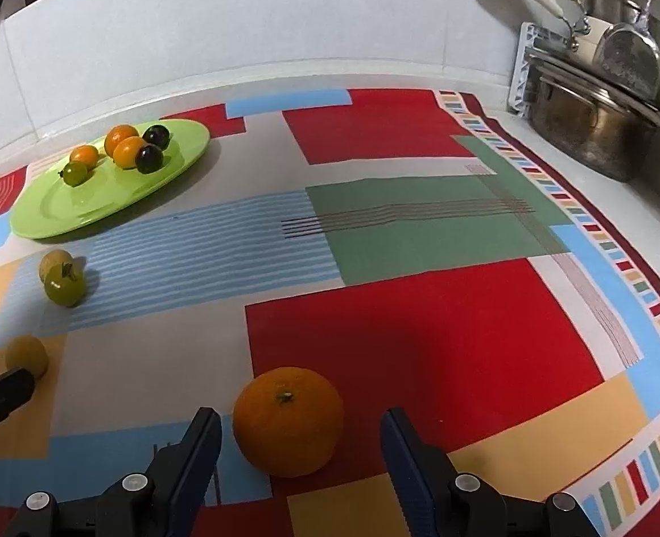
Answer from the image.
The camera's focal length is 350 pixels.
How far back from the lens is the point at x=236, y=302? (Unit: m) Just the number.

0.182

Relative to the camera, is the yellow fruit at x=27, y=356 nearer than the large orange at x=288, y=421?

No

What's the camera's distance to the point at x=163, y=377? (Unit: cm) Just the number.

14.7

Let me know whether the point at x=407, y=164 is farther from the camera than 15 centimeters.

Yes

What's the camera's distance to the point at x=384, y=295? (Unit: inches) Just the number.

7.4

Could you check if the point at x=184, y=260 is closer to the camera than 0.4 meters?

Yes

